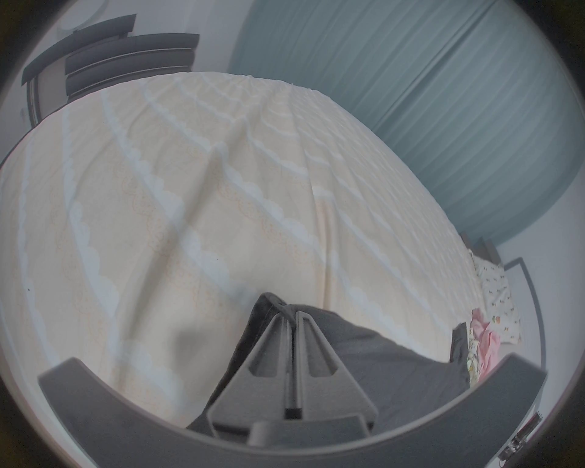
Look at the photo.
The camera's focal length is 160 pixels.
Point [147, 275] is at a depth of 7.9 cm.
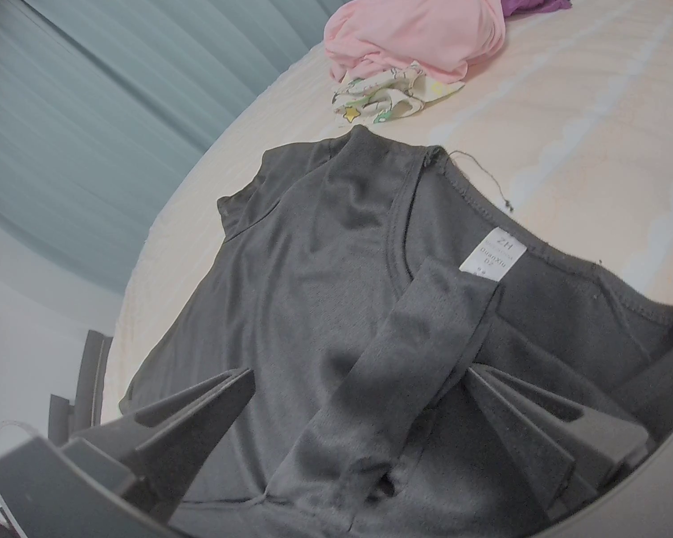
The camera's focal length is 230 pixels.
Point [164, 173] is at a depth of 125.8 cm.
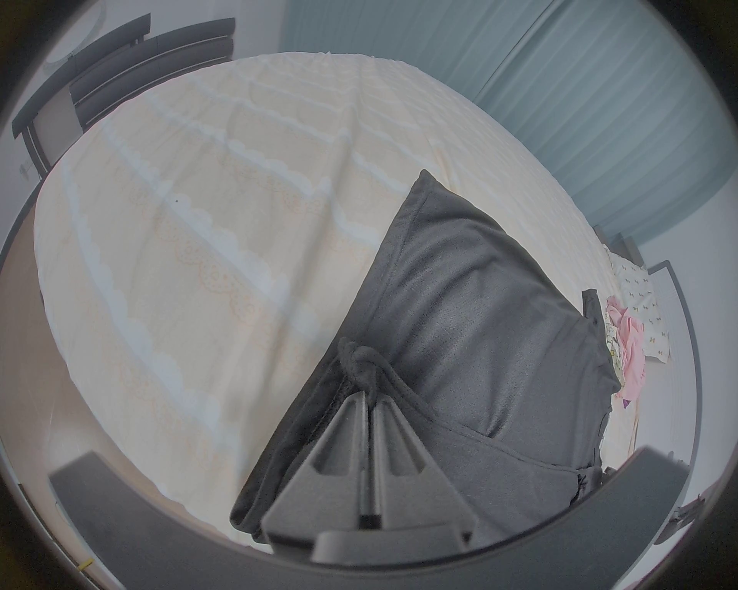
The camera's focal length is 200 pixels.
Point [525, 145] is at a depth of 86.5 cm.
